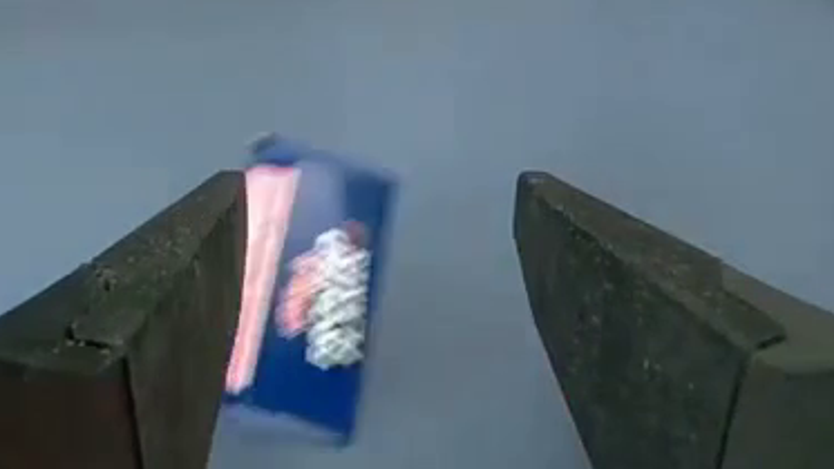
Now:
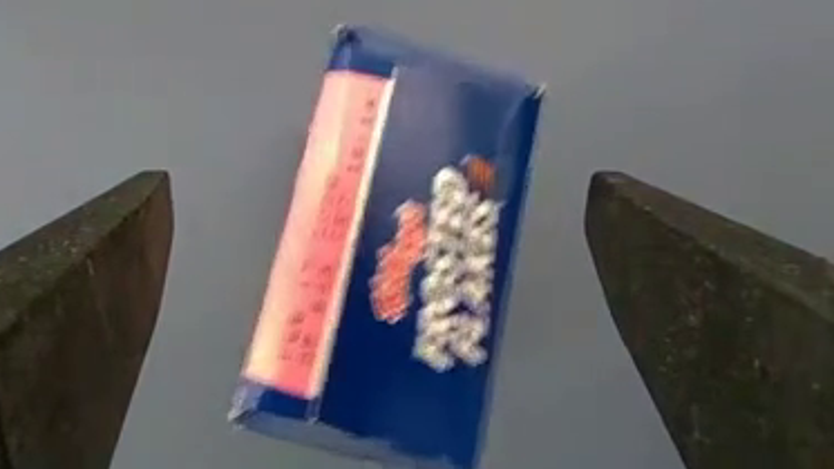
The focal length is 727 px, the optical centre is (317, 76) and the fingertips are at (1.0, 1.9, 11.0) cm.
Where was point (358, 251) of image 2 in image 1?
[273, 288]
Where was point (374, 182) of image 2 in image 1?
[285, 240]
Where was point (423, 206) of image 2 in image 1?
[316, 256]
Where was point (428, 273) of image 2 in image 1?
[316, 302]
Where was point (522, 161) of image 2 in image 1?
[380, 225]
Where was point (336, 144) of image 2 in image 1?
[259, 216]
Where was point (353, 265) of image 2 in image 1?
[270, 298]
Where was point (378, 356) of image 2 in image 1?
[284, 359]
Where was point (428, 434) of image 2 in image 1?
[319, 411]
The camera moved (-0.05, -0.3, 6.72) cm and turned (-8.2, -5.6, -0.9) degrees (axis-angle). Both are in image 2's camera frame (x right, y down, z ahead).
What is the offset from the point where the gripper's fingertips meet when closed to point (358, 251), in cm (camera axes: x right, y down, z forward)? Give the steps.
Same point in image 1: (273, 288)
Lens distortion: small
Corrected for the turn = (273, 288) rotated by (8.2, 5.6, 0.9) degrees = (342, 179)
Parallax in y = 179 - 251 = -72 px
Pixels from centre = 179 - 76 = 103 px
Depth = (focal length * move down - pixels from centre * move ahead) / parallax = (727 * (-0.3) - 103 * 6.72) / (-72) = (-218.1 - 692.16) / (-72) = -910.26 / (-72) = 12.6 cm
Right of the camera = (x - centre x) * depth / focal length = (358 - 317) * 12.6 / 727 = 0.7 cm
Down from the camera = (y - centre y) * depth / focal length = (251 - 76) * 12.6 / 727 = 3.0 cm
From the fingertips = (right, down, depth) - fingertips = (0.7, 3.0, 12.6) - (1.0, 1.9, 11.0) = (-0.3, 1.1, 1.6) cm
Between the fingers? maybe
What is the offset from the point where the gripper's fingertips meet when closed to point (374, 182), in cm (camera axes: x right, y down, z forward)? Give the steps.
Same point in image 1: (285, 240)
Lens distortion: small
Corrected for the turn = (285, 240) rotated by (8.2, 5.6, 0.9) degrees = (354, 133)
Parallax in y = 133 - 182 = -49 px
Pixels from centre = 133 - 76 = 57 px
Depth = (focal length * move down - pixels from centre * move ahead) / parallax = (727 * (-0.3) - 57 * 6.72) / (-49) = (-218.1 - 383.04) / (-49) = -601.14 / (-49) = 12.3 cm
Right of the camera = (x - centre x) * depth / focal length = (374 - 317) * 12.3 / 727 = 1.0 cm
Down from the camera = (y - centre y) * depth / focal length = (182 - 76) * 12.3 / 727 = 1.8 cm
From the fingertips = (right, down, depth) - fingertips = (1.0, 1.8, 12.3) - (1.0, 1.9, 11.0) = (0.0, -0.1, 1.3) cm
Between the fingers? maybe
